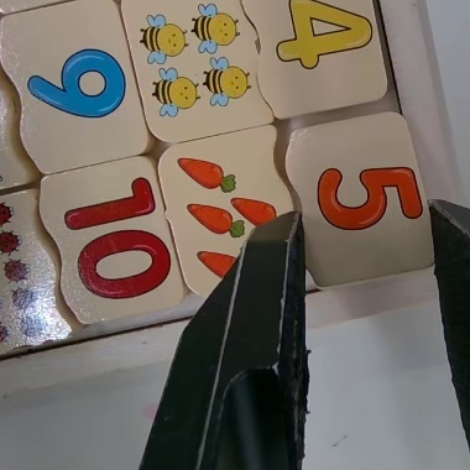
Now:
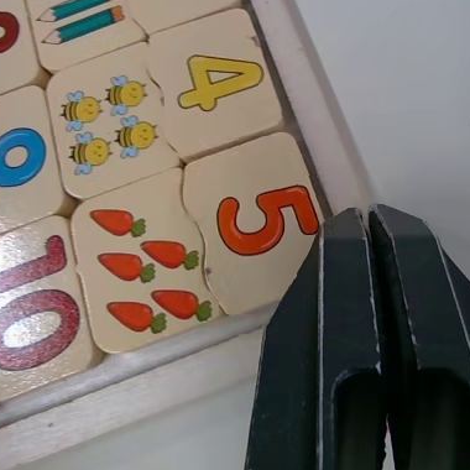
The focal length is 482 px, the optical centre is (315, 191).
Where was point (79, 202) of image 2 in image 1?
[165, 146]
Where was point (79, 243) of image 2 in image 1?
[167, 189]
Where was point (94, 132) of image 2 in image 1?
[179, 70]
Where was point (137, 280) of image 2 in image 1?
[227, 234]
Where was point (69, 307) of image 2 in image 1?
[160, 249]
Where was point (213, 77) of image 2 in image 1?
[317, 27]
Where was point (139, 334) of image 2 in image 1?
hidden
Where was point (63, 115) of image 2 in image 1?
[143, 42]
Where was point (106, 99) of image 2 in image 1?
[193, 31]
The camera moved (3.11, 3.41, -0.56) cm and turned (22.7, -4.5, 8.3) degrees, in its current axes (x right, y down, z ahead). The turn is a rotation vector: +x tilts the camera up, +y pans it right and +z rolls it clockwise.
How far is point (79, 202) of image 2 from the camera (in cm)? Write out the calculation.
In image 1: (165, 146)
Lens distortion: small
Without the rotation = (165, 146) rotated by (-22.7, 4.5, -8.3) degrees = (209, 361)
Disparity in y = 361 − 202 = 159 px
Pixels from centre = 361 − 191 = 170 px
Depth = (focal length × move down − pixels from centre × move ahead) / disparity = (482 × 3.41 − 170 × (-0.56)) / 159 = (1643.62 − (-95.2)) / 159 = 1738.82 / 159 = 10.9 cm
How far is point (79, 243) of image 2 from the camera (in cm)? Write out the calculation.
In image 1: (167, 189)
Lens distortion: small
Without the rotation = (167, 189) rotated by (-22.7, 4.5, -8.3) degrees = (212, 409)
Disparity in y = 409 − 243 = 166 px
Pixels from centre = 409 − 191 = 218 px
Depth = (focal length × move down − pixels from centre × move ahead) / disparity = (482 × 3.41 − 218 × (-0.56)) / 166 = (1643.62 − (-122.08)) / 166 = 1765.7 / 166 = 10.6 cm
